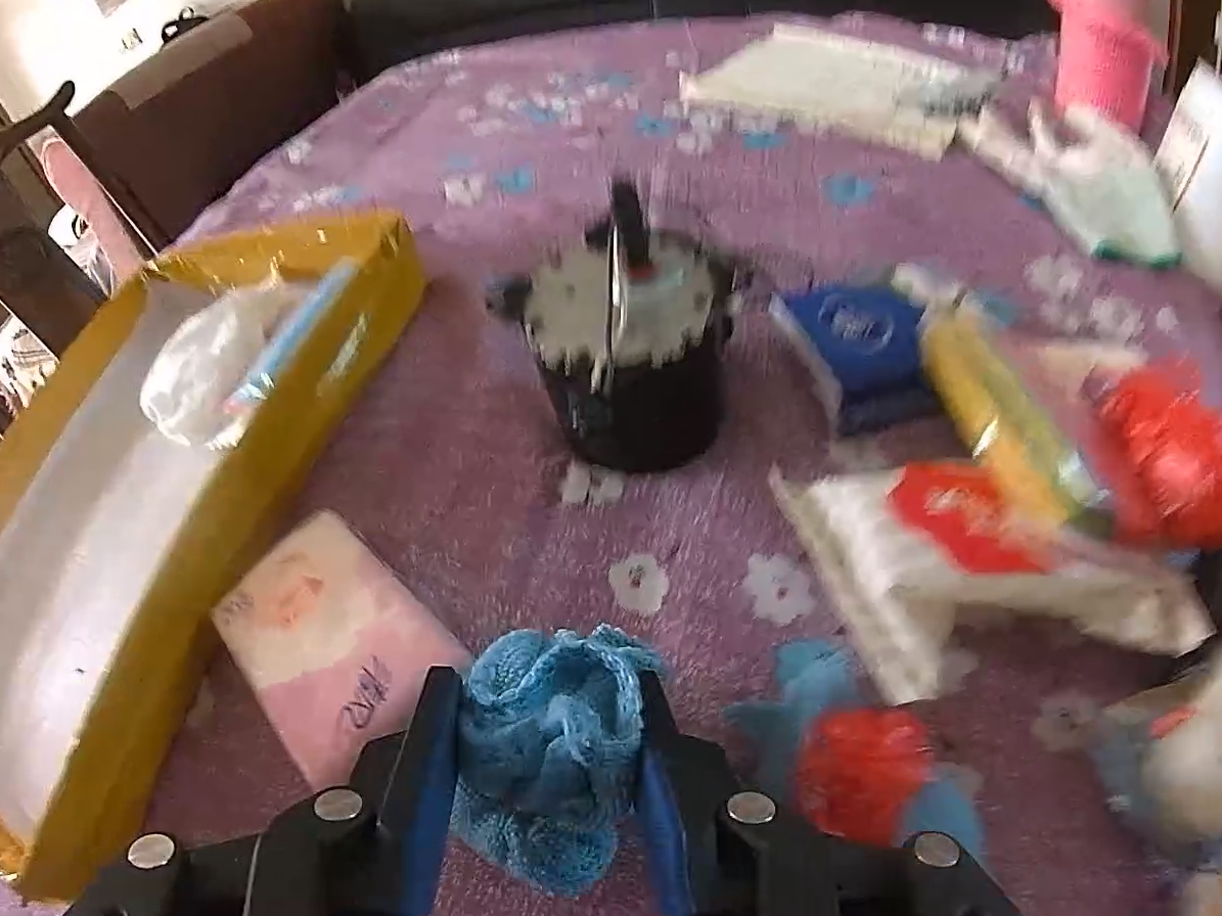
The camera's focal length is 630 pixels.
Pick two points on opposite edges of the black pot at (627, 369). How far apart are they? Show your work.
Actual size ≈ 7.6 cm
Edge pixels: (561, 248), (718, 428)
Size in pixels = √((718 − 561)² + (428 − 248)²) = 239 px
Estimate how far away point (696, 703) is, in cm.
15.4
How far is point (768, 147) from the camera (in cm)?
29.3
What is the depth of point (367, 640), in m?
0.162
